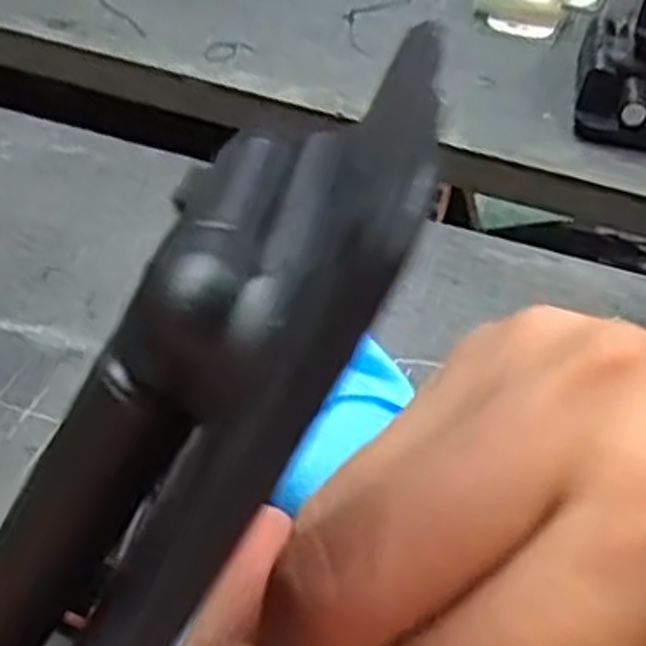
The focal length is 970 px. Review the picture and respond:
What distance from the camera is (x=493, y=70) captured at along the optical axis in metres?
0.411

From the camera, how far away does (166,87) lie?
0.399 meters

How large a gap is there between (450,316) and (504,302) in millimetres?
19

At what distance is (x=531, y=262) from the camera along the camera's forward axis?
0.323 metres

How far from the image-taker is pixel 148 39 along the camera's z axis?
40.8cm

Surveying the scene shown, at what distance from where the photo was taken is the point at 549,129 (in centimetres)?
37.8

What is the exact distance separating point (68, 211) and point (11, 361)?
69mm

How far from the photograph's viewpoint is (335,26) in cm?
43.0

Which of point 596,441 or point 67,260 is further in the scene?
point 67,260

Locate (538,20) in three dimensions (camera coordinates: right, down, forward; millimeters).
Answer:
(97, -134, 439)

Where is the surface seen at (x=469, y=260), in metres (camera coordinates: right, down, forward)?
(0.049, -0.020, 0.323)

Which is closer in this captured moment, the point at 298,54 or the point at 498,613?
the point at 498,613

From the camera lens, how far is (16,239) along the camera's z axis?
1.050 feet

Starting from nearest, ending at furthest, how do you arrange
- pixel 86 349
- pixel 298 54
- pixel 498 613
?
pixel 498 613, pixel 86 349, pixel 298 54

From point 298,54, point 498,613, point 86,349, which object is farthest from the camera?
point 298,54

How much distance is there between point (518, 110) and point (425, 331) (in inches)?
5.37

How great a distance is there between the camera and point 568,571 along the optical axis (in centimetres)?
12.0

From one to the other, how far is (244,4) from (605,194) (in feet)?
0.601

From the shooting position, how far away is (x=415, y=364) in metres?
0.289

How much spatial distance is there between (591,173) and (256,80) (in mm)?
133

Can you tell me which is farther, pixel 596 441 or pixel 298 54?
pixel 298 54

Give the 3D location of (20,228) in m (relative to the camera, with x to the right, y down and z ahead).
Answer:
(-0.097, -0.030, 0.324)
